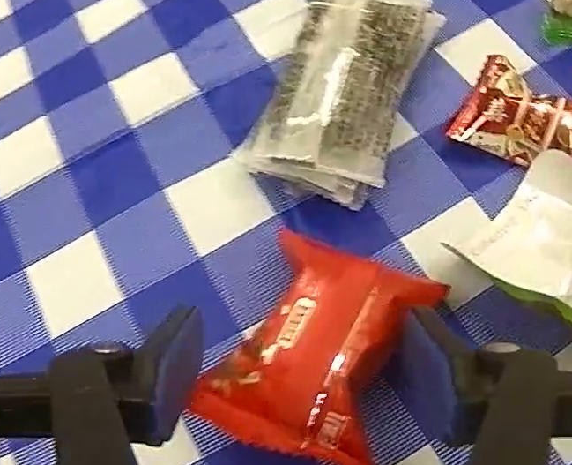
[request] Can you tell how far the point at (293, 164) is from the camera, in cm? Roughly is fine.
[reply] About 20 centimeters.
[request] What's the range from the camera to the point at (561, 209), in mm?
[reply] 176 millimeters, roughly.
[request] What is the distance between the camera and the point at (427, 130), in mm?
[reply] It's about 216 millimeters away.
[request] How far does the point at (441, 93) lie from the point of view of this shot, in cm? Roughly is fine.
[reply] Around 22 centimeters.
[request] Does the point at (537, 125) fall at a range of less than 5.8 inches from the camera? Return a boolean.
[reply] false
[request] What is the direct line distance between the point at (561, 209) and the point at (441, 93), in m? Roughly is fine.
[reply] The distance is about 0.07 meters.
